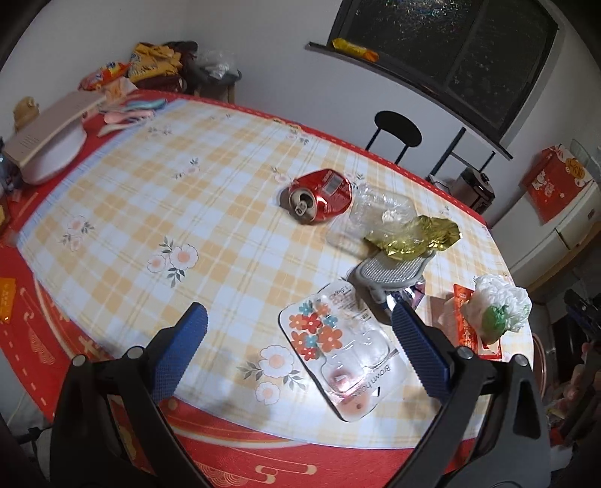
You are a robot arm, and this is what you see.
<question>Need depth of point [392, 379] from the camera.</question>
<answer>9.6 in from the camera.</answer>
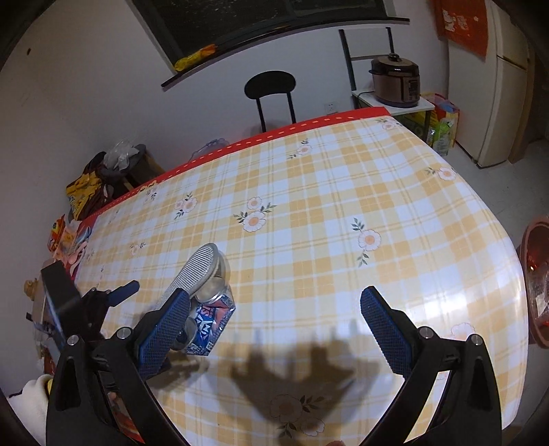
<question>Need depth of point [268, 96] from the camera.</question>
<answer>42.4 in from the camera.</answer>
